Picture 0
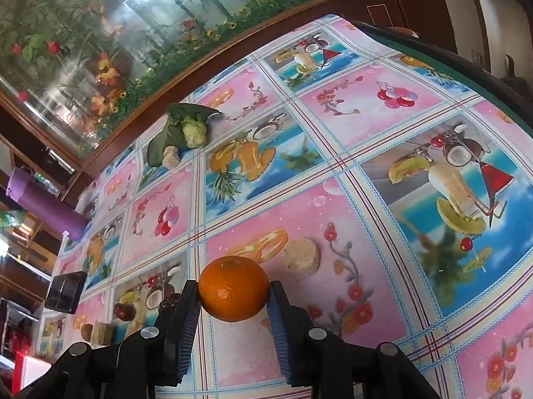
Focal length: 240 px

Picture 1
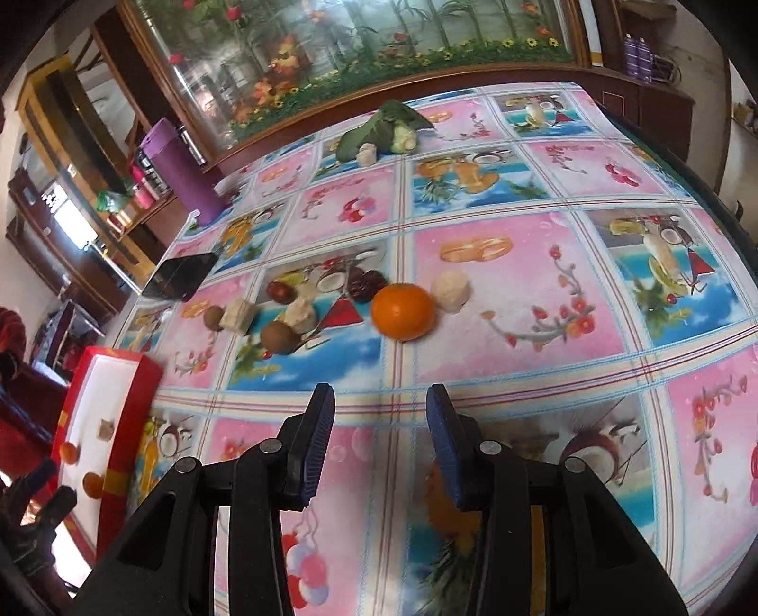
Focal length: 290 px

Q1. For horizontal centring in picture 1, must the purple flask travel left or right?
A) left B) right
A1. B)

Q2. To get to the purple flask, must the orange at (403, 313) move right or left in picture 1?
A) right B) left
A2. B)

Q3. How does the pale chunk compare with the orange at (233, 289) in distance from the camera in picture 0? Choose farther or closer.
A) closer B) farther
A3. B)

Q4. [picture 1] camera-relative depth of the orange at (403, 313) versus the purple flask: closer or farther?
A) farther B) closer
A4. B)

